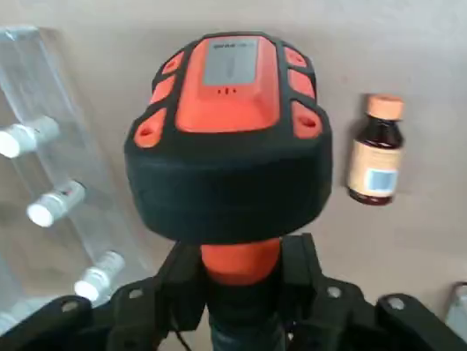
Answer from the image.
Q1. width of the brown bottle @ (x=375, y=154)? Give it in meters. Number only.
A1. 0.044

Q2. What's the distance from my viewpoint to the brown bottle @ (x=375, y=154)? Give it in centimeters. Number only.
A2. 29.8

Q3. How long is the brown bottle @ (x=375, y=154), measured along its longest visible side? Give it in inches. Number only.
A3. 3.9

